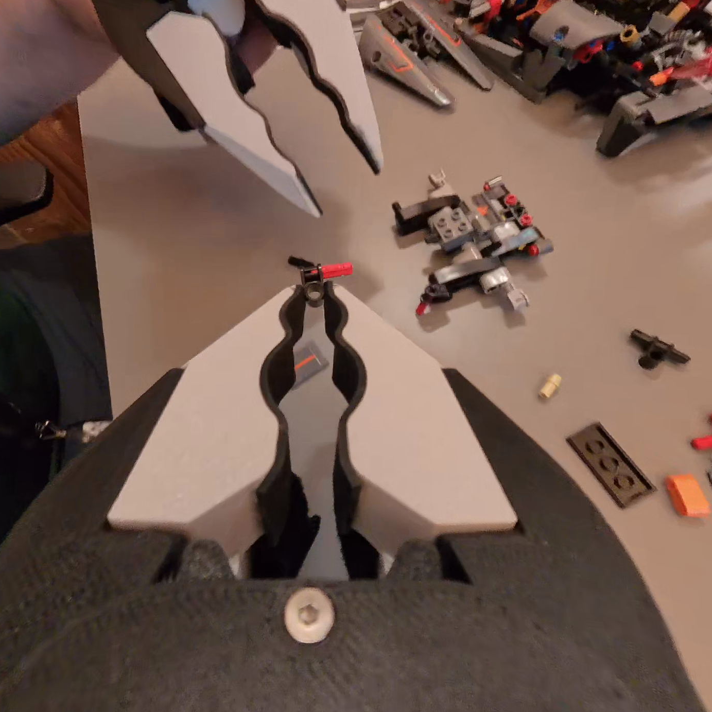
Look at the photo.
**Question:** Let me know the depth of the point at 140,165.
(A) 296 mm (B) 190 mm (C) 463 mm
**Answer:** A

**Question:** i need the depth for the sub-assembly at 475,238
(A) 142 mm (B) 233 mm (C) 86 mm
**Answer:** B

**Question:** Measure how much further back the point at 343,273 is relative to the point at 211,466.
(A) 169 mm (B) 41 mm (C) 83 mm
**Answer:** C

